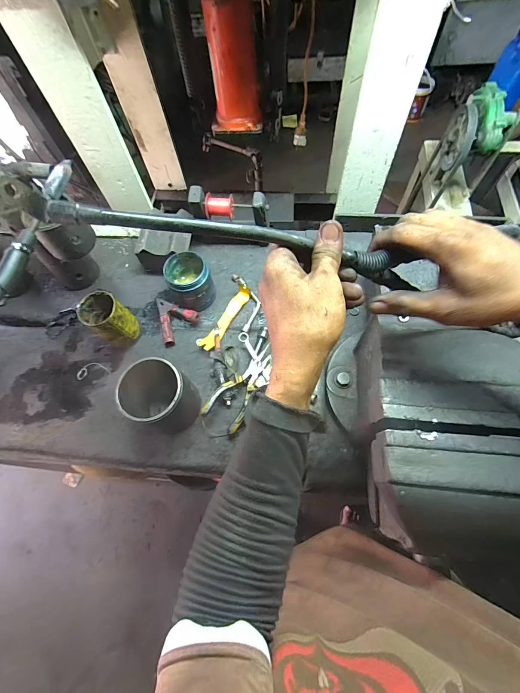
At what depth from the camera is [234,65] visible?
2.245 ft

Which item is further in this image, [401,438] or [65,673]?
[65,673]

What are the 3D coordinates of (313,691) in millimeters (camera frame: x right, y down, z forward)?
(40, 257, 228)

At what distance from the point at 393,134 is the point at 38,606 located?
1.937 metres

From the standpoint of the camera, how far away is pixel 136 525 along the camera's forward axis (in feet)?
4.170

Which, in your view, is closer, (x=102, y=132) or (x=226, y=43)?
(x=226, y=43)

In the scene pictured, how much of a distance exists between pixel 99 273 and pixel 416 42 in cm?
79.2

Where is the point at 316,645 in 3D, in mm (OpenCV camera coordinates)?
(52, 275, 281)

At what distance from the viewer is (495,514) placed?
286mm

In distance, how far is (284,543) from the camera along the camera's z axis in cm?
25.5

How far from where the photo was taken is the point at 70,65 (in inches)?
23.89

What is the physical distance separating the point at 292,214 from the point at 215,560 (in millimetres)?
999

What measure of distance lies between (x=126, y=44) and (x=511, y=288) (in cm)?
109.2

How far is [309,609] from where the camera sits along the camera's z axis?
33.8cm

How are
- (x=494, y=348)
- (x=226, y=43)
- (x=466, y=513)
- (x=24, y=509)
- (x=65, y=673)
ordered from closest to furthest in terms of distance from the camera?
(x=466, y=513) < (x=494, y=348) < (x=226, y=43) < (x=65, y=673) < (x=24, y=509)

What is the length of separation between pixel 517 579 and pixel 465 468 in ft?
4.567

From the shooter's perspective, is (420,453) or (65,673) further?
(65,673)

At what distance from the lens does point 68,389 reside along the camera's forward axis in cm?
66.1

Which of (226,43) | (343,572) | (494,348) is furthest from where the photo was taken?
(226,43)

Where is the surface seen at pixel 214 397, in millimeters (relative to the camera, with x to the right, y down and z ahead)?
(-86, 97, 576)

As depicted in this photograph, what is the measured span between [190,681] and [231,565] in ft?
0.212

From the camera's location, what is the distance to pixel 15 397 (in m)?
0.658

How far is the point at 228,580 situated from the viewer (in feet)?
0.763
